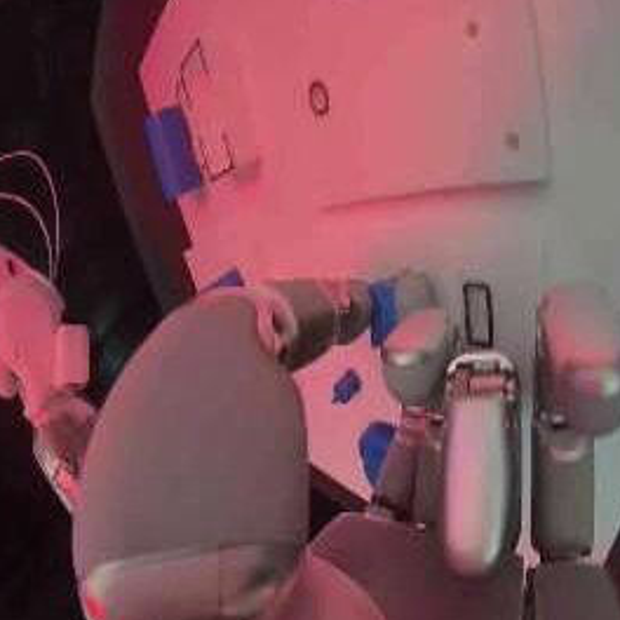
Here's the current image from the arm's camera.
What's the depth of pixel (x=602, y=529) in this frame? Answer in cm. 10.1 cm
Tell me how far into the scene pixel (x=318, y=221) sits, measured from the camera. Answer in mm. 171 mm
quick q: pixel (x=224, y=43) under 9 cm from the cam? Nope
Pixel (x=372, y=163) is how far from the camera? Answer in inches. 5.0 in
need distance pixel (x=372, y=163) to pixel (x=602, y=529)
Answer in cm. 18.6 cm
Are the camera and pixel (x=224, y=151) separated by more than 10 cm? Yep
